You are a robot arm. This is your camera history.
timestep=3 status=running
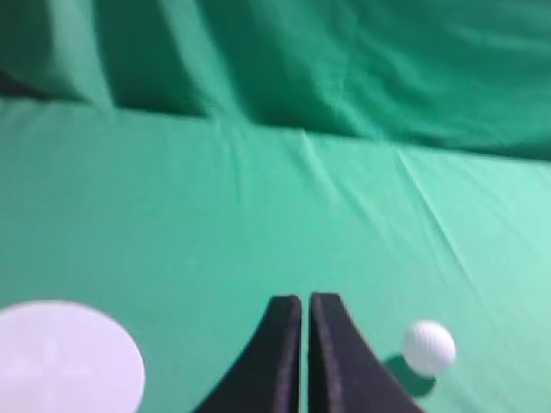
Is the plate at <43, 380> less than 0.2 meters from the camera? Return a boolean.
False
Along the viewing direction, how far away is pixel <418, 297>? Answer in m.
About 0.534 meters
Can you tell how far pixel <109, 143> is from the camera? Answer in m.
About 0.649 meters
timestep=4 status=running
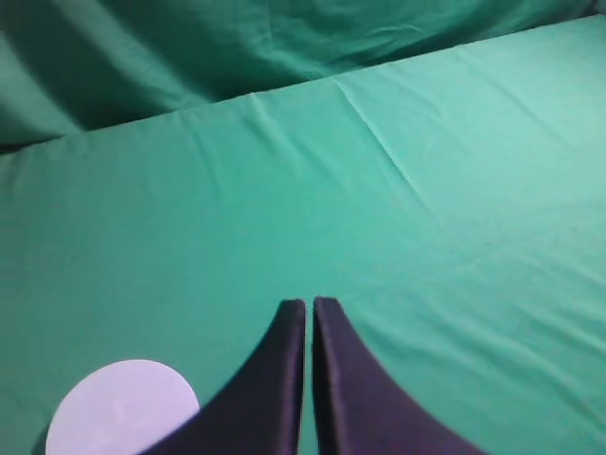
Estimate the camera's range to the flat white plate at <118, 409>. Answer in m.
About 0.390 meters
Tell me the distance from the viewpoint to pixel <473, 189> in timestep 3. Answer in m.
About 0.735 meters
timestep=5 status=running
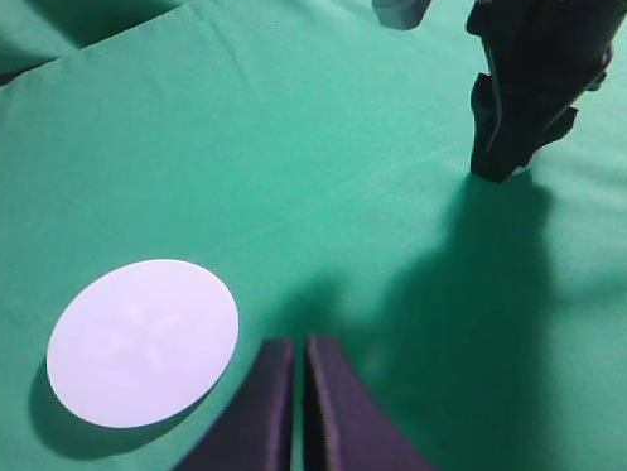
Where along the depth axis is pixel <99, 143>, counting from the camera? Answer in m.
About 0.540 meters
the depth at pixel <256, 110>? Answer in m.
About 0.519 meters
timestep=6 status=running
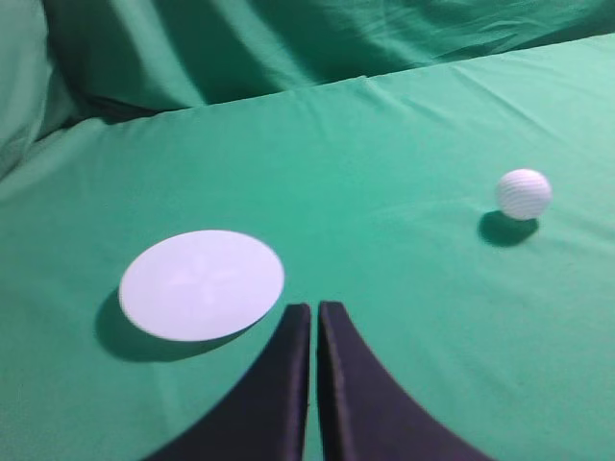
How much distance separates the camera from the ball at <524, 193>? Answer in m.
About 0.355 meters
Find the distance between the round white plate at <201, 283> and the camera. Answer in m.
About 0.350 meters
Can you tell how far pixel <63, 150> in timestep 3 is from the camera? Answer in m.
About 0.620 meters
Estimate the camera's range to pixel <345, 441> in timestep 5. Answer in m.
About 0.082 meters
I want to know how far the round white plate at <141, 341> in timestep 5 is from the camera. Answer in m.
About 0.381 meters
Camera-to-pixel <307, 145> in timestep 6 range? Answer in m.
About 0.541 meters
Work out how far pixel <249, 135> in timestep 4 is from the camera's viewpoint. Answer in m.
About 0.628 meters
